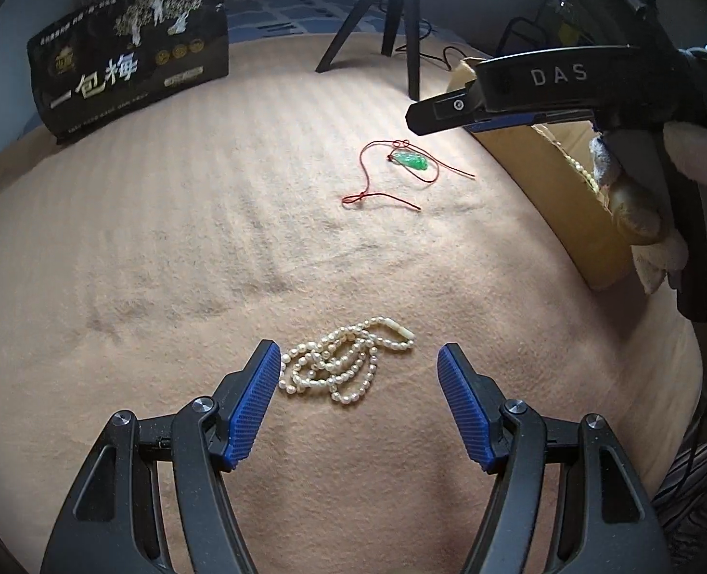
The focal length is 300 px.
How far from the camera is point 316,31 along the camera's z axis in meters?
0.38

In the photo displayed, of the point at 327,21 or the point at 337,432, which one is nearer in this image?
the point at 337,432

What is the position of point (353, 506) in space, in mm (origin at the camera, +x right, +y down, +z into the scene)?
(0, 112, 120)

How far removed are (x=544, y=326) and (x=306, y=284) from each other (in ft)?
0.54

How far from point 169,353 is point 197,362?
1.9 centimetres

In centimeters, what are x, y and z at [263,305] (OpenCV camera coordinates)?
(-5.0, 1.1, 15.9)

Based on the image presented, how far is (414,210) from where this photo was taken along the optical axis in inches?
7.96

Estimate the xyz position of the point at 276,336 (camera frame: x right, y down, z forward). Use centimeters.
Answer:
(-4.1, 2.7, 15.3)

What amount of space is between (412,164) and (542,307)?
0.15 m

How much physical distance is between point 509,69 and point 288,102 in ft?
0.77

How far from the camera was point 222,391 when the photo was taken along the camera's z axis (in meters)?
0.09

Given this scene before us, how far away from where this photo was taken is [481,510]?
123 mm

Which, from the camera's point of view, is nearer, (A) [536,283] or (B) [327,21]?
(A) [536,283]

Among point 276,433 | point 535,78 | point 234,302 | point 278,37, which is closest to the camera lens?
point 535,78

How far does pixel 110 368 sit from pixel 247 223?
0.13 metres

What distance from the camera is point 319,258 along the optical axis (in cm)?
17.6

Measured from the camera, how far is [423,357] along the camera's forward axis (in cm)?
15.9

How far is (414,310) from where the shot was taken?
0.17 metres

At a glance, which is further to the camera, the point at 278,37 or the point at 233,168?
the point at 278,37

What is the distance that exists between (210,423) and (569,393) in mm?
216

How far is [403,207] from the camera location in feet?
0.66

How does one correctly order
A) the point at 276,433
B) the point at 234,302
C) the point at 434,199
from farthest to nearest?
1. the point at 434,199
2. the point at 234,302
3. the point at 276,433

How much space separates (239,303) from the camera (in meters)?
0.16
